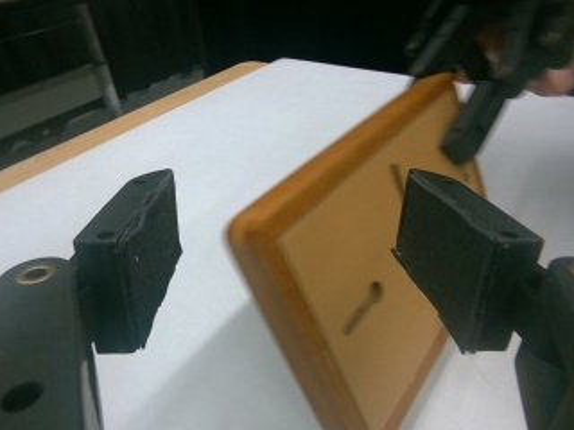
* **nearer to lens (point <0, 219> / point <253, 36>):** point <0, 219>
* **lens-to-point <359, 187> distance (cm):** 16
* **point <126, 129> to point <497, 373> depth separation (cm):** 29
